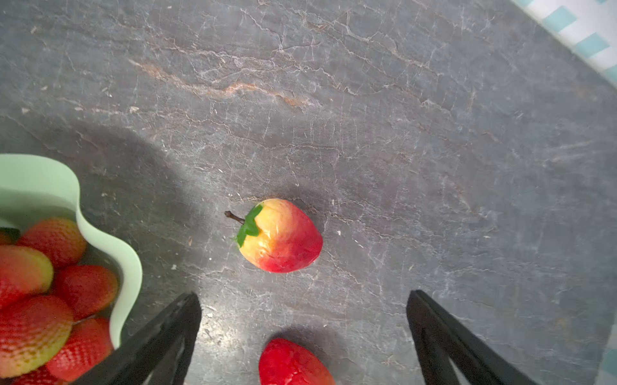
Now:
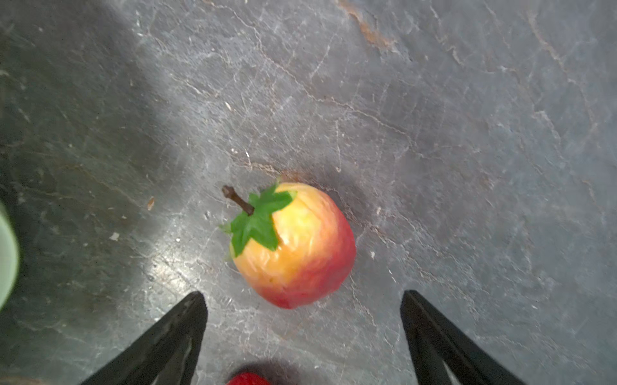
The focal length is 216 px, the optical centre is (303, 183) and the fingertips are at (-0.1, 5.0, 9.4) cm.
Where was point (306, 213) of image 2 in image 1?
[270, 211]
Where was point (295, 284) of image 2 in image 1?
[275, 251]
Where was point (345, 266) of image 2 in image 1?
[310, 239]
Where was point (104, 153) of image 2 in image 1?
[159, 220]
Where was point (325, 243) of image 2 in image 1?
[285, 224]
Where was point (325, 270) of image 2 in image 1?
[292, 240]
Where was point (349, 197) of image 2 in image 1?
[310, 199]
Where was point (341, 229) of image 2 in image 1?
[294, 215]
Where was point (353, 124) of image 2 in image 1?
[297, 154]
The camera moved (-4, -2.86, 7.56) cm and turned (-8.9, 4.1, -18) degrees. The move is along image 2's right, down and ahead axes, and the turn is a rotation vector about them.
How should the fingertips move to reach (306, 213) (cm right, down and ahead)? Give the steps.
Same point in image 1: (270, 211)
Lens distortion: small
With the camera's turn undone = (270, 211) rotated by (8.9, -4.1, 18) degrees = (252, 164)
Disparity in x = 252 − 306 = -54 px
Pixels from centre = 252 − 303 = -51 px
Depth = (focal length × move right − pixels from centre × move ahead) ÷ disparity = (216 × (-4) − (-51) × 7.56) ÷ (-54) = (-864 − (-385.56)) ÷ (-54) = -478.44 ÷ (-54) = 8.9 cm
Right of the camera = (x − centre x) × depth ÷ focal length = (306 − 303) × 8.9 ÷ 216 = 0.1 cm
Down from the camera = (y − centre y) × depth ÷ focal length = (213 − 183) × 8.9 ÷ 216 = 1.2 cm
Offset = (right, down, depth) − fingertips = (0.1, 1.2, 8.9) − (-0.1, 5.0, 9.4) = (0.2, -3.8, -0.5) cm
If I closed now, would that point be between the fingertips? no
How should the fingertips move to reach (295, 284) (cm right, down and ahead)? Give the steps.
Same point in image 1: (275, 251)
Lens distortion: small
With the camera's turn undone = (275, 251) rotated by (8.9, -4.1, 18) degrees = (246, 203)
Disparity in y = 203 − 284 = -81 px
Pixels from centre = 203 − 183 = 20 px
Depth = (focal length × move down − pixels from centre × move ahead) ÷ disparity = (216 × (-2.86) − 20 × 7.56) ÷ (-81) = (-617.76 − 151.2) ÷ (-81) = -768.96 ÷ (-81) = 9.5 cm
Right of the camera ≈ -0.3 cm
Down from the camera ≈ 4.1 cm
Offset = (right, down, depth) − fingertips = (-0.3, 4.1, 9.5) − (-0.1, 5.0, 9.4) = (-0.2, -0.9, 0.1) cm
If I closed now, would that point be between the fingertips? yes
